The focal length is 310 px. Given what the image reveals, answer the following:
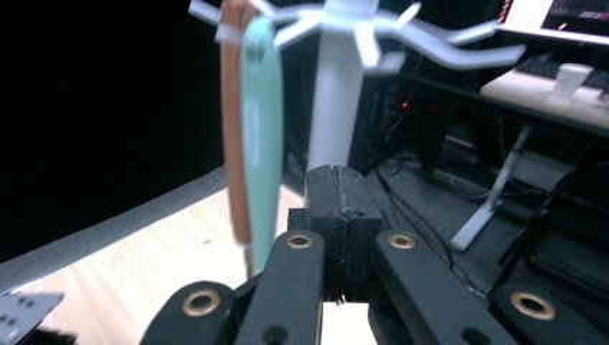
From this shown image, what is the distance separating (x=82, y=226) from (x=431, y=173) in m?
1.72

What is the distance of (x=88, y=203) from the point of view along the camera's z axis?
1229mm

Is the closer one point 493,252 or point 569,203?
point 569,203

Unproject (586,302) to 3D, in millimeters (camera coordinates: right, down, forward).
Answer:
(1067, 492, 1173)

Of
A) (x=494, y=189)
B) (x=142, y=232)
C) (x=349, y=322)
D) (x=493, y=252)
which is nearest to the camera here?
(x=349, y=322)

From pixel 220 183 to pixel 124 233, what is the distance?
492 millimetres

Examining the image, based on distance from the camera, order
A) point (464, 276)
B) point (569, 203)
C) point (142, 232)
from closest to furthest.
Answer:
point (142, 232) → point (569, 203) → point (464, 276)

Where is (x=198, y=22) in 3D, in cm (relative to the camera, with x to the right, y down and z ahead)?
(-41.6, -59.4, 123.1)

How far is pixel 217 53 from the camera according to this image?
1.35m

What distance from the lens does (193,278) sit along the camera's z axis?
1.652 ft

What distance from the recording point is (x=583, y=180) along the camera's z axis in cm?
73.9

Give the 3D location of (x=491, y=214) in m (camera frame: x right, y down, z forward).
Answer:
(0.964, 0.219, 1.592)

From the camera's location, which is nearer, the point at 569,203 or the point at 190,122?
the point at 569,203

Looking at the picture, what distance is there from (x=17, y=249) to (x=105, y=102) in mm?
613

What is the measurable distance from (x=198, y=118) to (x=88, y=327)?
44.05 inches

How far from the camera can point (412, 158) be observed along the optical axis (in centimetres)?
203.8

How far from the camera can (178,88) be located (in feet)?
4.25

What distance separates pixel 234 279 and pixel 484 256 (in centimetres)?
128.5

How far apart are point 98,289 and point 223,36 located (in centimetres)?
51.9

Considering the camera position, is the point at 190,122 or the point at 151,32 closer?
the point at 151,32

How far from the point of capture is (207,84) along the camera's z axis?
1.39 meters

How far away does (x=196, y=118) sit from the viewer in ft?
4.67

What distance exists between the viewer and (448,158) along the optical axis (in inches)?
81.04
